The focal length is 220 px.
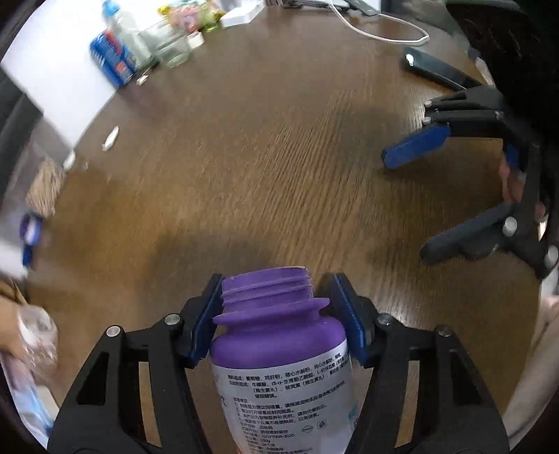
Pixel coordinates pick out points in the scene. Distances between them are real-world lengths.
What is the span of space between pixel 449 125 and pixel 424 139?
0.03 meters

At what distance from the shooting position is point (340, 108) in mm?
177

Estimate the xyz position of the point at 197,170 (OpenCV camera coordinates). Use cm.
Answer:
(-7.1, -4.6, 17.7)

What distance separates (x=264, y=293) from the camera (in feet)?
0.26

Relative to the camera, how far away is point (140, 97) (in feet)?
0.89

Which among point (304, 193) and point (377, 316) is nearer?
point (377, 316)

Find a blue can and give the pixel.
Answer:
(112, 63)

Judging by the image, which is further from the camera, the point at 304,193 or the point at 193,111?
the point at 193,111

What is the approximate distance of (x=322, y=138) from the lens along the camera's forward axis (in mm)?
166

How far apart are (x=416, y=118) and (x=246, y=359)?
0.23 meters

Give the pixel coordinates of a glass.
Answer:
(171, 49)

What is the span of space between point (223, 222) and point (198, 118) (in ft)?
0.43

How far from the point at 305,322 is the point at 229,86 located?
259mm

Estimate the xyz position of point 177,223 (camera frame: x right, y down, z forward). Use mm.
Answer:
(-81, 1, 161)

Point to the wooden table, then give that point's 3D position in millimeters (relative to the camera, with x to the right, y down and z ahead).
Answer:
[280,157], at (2, -51, 166)

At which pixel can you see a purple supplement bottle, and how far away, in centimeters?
(280, 349), 6.2 centimeters

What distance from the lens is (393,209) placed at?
0.14 m

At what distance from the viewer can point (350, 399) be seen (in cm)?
6.3

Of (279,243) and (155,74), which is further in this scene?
(155,74)

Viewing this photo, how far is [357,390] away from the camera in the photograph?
9.7 centimetres

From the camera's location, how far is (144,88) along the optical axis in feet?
0.93
